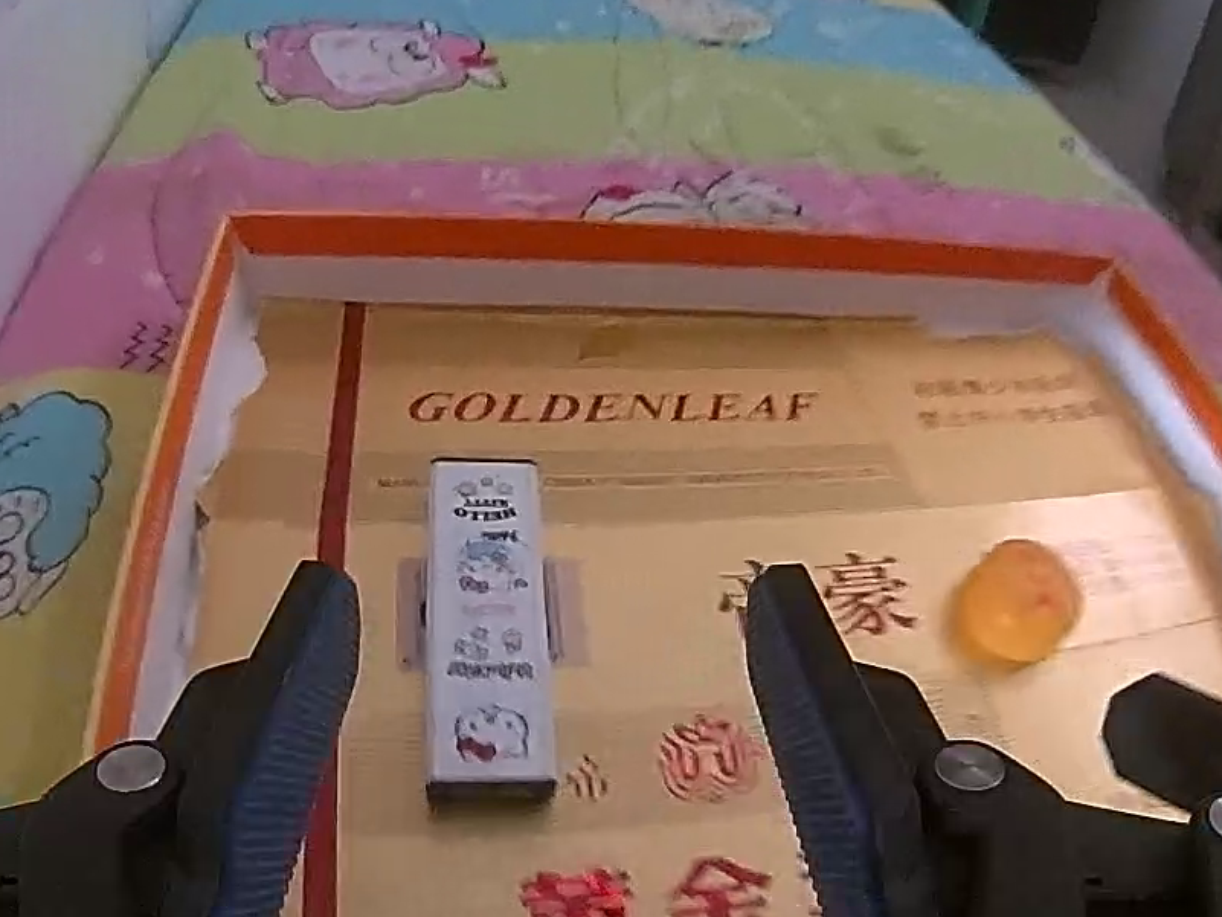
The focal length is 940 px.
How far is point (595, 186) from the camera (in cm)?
35.2
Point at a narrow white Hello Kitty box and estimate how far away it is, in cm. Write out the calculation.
Location: (490, 632)
Opposite edges: (419, 635), (551, 629)
Size in the image = √((551 − 419)² + (635 − 629)²) = 132 px
True size ≈ 2.7 cm
Distance from the camera = focal length × true size ÷ size in the image = 940 × 2.7 ÷ 132 = 19.2 cm
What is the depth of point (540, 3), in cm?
50.6
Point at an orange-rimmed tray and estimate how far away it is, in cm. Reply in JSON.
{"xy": [670, 246], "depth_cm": 27.9}
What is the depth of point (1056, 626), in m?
0.198
